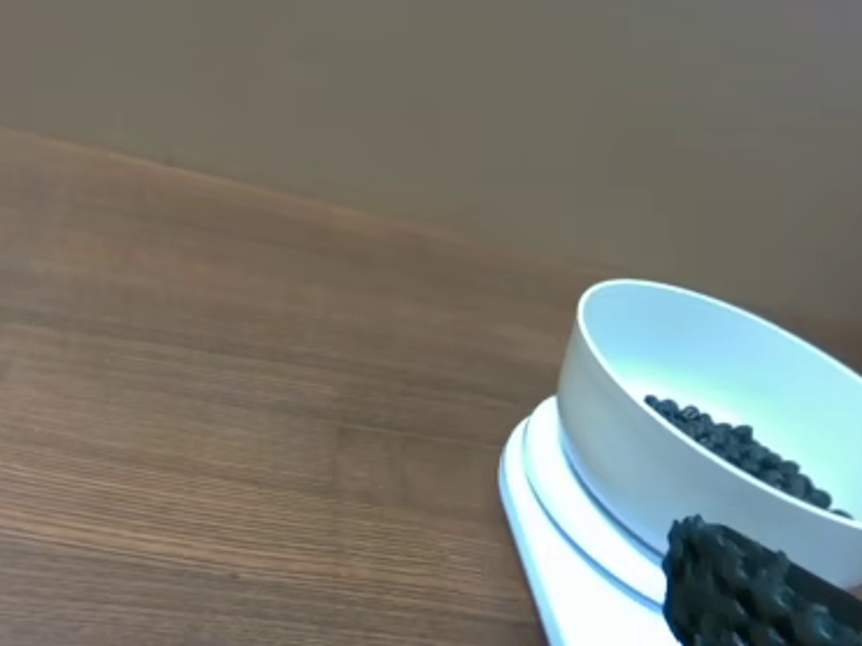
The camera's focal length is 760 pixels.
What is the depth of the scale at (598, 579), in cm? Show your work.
Actual span ≈ 4.8 cm
Opposite edges: (530, 581), (643, 543)
Span in the image = √((643 - 530)² + (581 - 543)²) = 119 px
Distance from the camera = focal length × actual span / span in the image = 760 × 4.8 / 119 = 30.7 cm
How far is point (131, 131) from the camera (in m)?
0.59
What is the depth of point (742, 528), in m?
0.27
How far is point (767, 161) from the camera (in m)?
0.63
